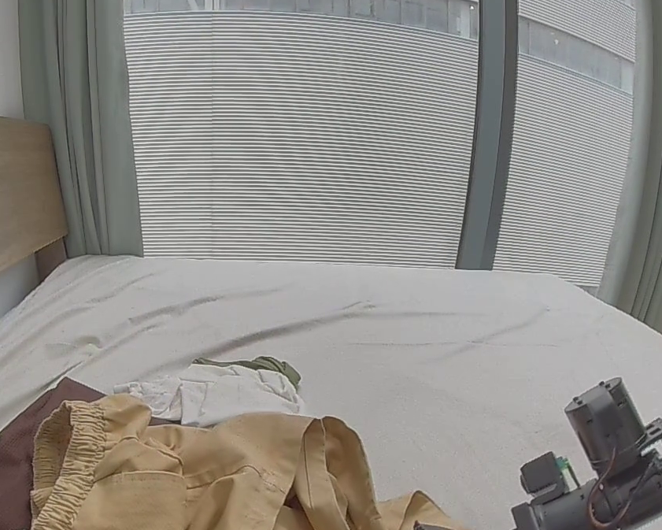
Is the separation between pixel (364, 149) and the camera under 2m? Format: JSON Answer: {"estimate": true}
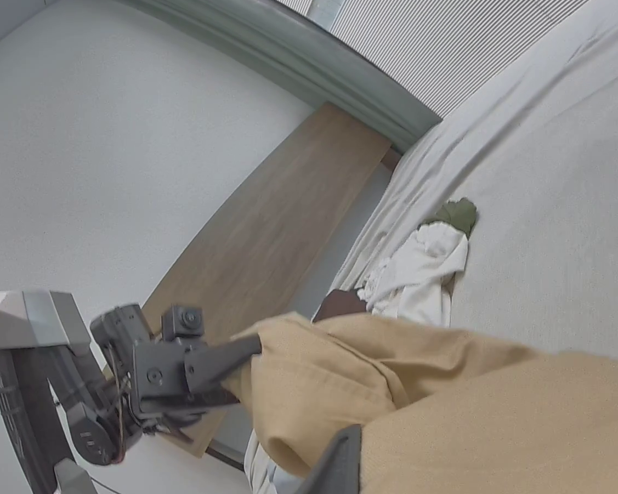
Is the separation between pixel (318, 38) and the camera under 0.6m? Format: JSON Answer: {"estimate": false}
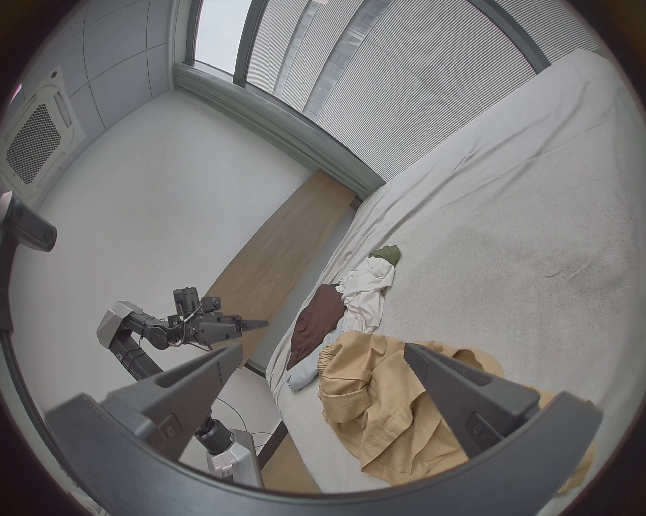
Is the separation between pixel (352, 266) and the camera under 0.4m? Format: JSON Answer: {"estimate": false}
